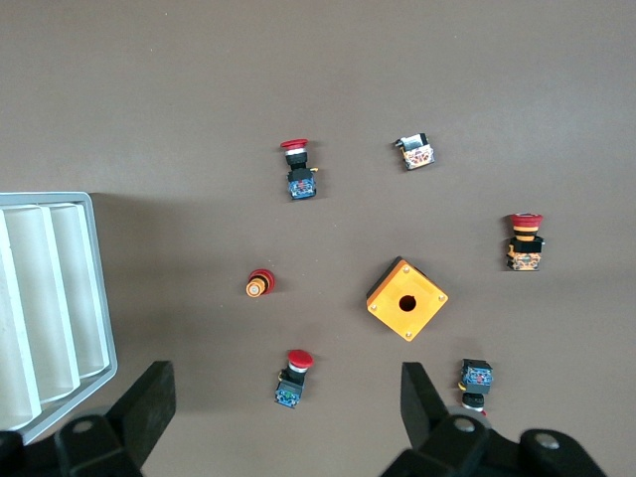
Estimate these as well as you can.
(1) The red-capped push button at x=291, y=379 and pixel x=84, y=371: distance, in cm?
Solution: 30.0cm
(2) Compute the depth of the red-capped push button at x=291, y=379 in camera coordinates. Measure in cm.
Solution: 56.1cm
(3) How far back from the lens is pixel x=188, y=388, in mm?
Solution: 599mm
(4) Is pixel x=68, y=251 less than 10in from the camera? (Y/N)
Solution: N
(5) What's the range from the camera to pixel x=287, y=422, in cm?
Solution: 59.4cm
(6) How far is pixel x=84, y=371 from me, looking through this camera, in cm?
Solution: 55.3cm
